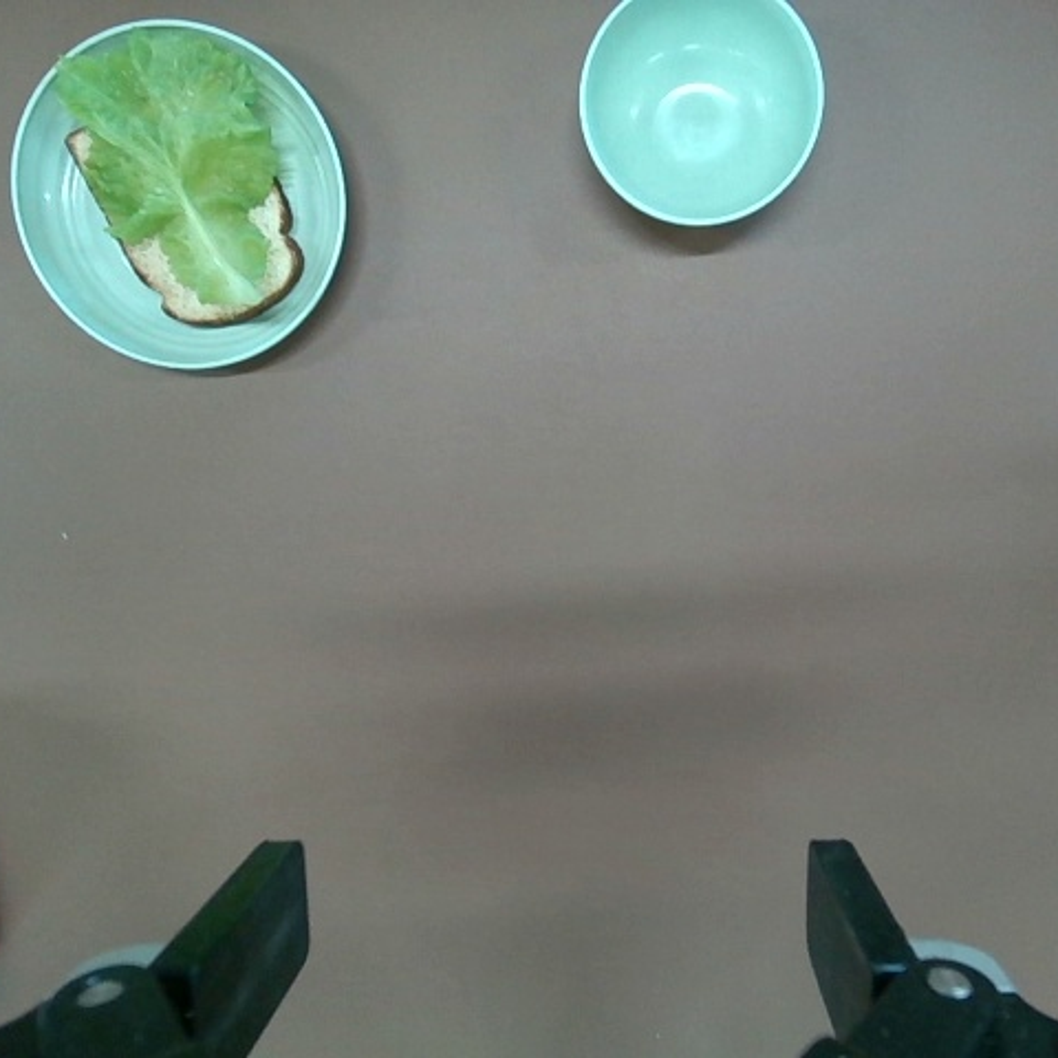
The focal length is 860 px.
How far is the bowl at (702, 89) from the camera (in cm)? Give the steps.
Physical size ≈ 13.5 cm
Opposite edges: (580, 113), (821, 113)
Apparent size = 821 - 580 = 241 px
Depth = focal length · physical size / apparent size = 860 · 13.5 / 241 = 48.2 cm
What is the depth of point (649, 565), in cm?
56.2
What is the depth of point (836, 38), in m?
0.511
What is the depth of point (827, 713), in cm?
57.6
